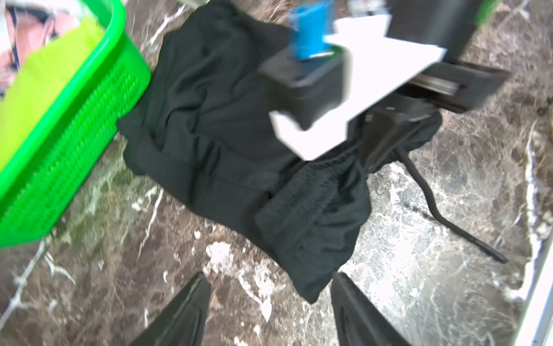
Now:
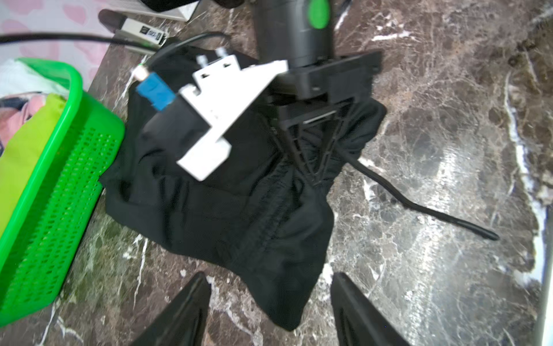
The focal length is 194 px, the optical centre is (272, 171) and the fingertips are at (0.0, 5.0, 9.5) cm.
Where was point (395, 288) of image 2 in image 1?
[403, 284]
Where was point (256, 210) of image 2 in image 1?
[300, 190]
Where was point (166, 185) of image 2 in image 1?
[199, 145]
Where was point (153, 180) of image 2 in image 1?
[188, 137]
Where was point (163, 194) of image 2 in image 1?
[196, 153]
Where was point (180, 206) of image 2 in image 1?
[208, 169]
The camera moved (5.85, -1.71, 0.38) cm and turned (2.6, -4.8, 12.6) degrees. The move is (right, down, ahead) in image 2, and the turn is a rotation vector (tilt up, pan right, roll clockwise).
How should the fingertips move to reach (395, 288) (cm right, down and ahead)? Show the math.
In image 1: (403, 284)
Lens distortion: small
Corrected for the turn = (403, 284) rotated by (-2.6, 4.8, -12.6) degrees = (457, 268)
Shift in x = 457 - 395 = 62 px
Pixels from centre = 457 - 272 = 185 px
Depth = (focal length · move right - pixels from centre · move ahead) / shift = (194 · 5.85 - 185 · 0.38) / 62 = (1134.9 - 70.3) / 62 = 1064.6 / 62 = 17.2 cm
Right of the camera ≈ 11.0 cm
Down from the camera ≈ 9.7 cm
From the fingertips = (right, down, depth) - fingertips = (11.0, 9.7, 17.2) - (0.0, 5.0, 9.5) = (11.0, 4.7, 7.7) cm
Between the fingers? no
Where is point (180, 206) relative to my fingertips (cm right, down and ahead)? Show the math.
In image 1: (208, 169)
Lens distortion: small
Corrected for the turn = (208, 169) rotated by (-2.6, 4.8, -12.6) degrees = (227, 190)
Shift in x = 227 - 180 = 47 px
Pixels from centre = 227 - 272 = -45 px
Depth = (focal length · move right - pixels from centre · move ahead) / shift = (194 · 5.85 - (-45) · 0.38) / 47 = (1134.9 - (-17.1)) / 47 = 1152 / 47 = 24.5 cm
Right of the camera ≈ -11.6 cm
Down from the camera ≈ 4.1 cm
From the fingertips = (right, down, depth) - fingertips = (-11.6, 4.1, 24.5) - (0.0, 5.0, 9.5) = (-11.6, -0.9, 15.0) cm
Between the fingers? no
